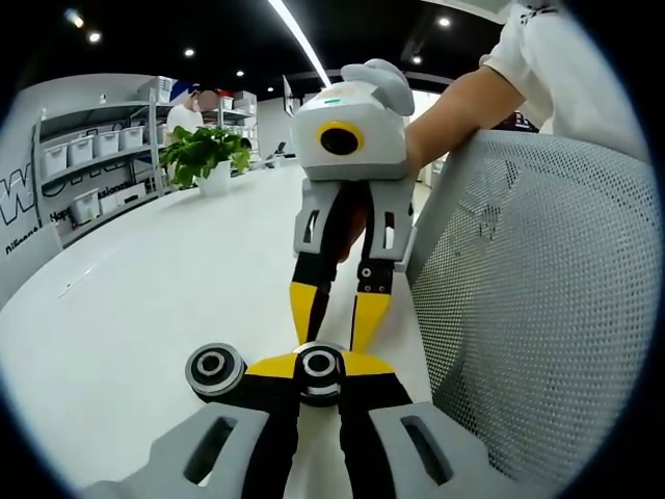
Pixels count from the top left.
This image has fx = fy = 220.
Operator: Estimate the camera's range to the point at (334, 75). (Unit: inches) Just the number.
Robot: 146.4
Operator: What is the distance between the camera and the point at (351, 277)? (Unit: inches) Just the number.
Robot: 9.3
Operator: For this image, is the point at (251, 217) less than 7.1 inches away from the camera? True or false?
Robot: false
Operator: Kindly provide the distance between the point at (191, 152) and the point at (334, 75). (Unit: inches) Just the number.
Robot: 189.6
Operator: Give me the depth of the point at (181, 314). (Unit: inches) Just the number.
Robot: 7.1
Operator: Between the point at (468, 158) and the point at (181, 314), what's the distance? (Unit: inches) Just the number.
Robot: 14.1
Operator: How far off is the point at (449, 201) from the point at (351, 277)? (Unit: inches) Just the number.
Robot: 5.7
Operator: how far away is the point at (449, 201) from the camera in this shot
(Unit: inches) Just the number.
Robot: 8.9
